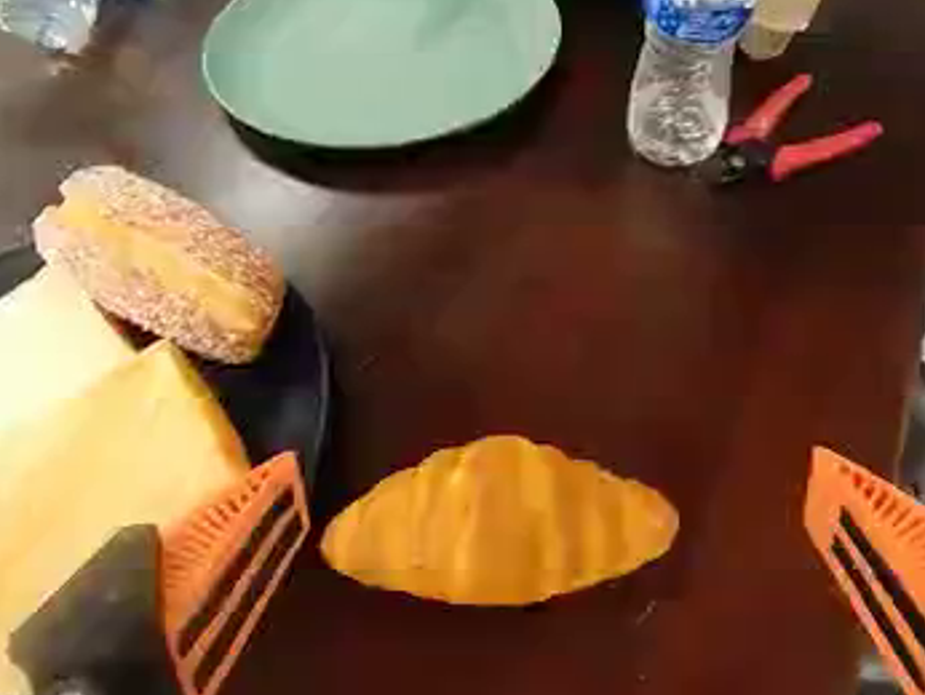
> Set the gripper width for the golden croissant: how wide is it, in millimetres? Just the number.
64
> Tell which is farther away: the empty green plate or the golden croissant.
empty green plate
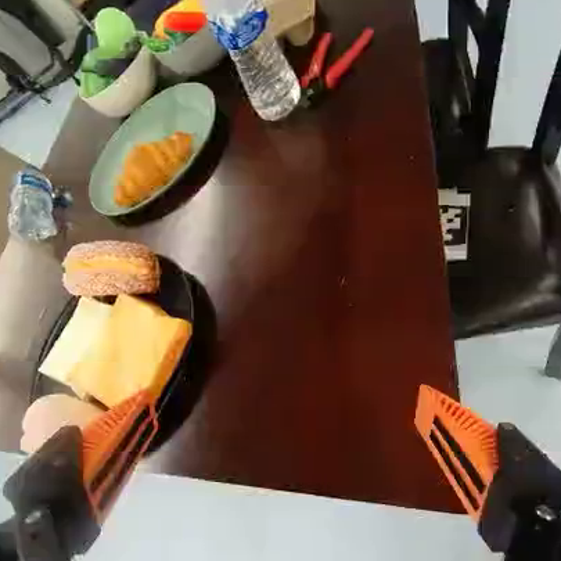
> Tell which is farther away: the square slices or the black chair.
black chair
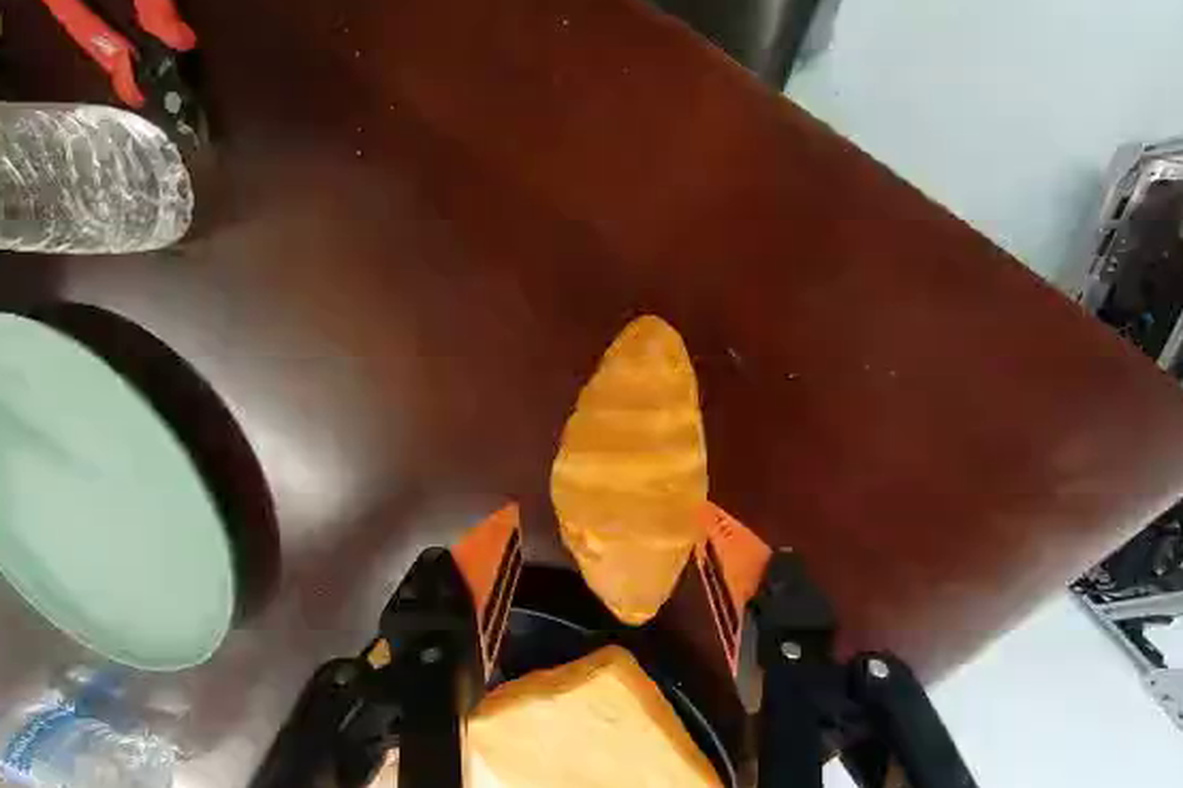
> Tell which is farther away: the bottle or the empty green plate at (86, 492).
empty green plate
